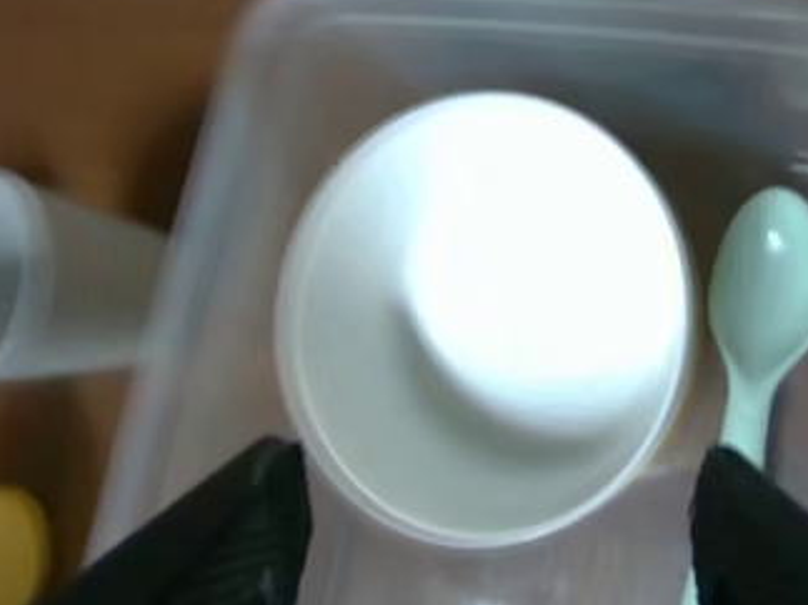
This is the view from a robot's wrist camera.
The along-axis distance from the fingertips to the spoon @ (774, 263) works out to 132 millimetres.
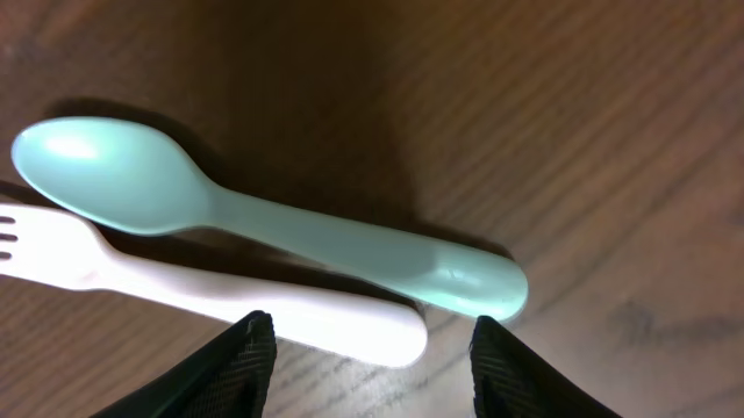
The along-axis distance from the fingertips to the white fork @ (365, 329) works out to 28 millimetres.
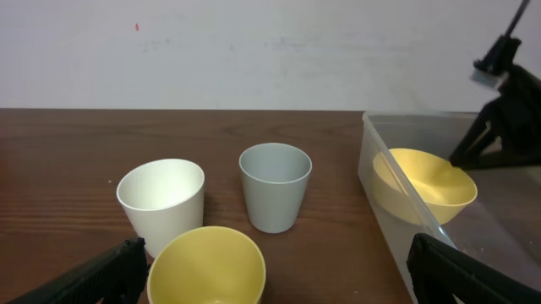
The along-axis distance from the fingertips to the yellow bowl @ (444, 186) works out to 230 millimetres.
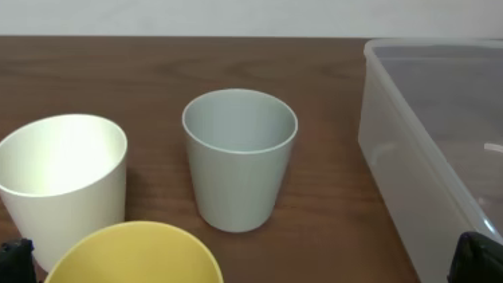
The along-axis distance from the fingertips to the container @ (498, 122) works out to 293 millimetres.
